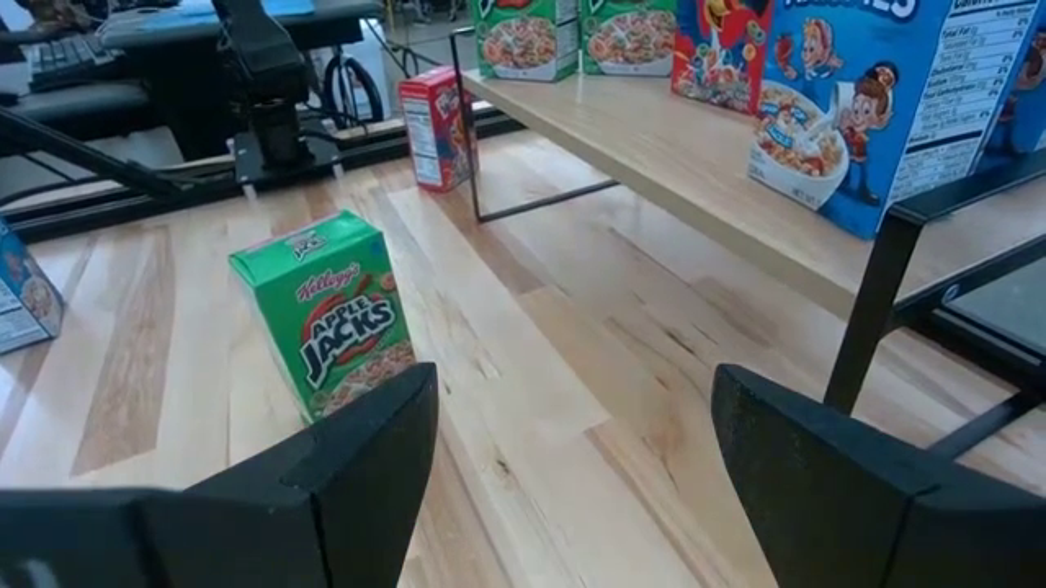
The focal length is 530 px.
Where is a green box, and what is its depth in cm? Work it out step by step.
Location: (335, 319)
Opposite edges: (271, 339), (394, 278)
Apparent size = √((394 − 271)² + (339 − 278)²) = 137 px
True size ≈ 7.2 cm
Distance = focal length × true size ÷ apparent size = 530 × 7.2 ÷ 137 = 27.9 cm
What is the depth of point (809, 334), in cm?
37.6
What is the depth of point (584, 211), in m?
0.555
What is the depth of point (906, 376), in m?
0.338
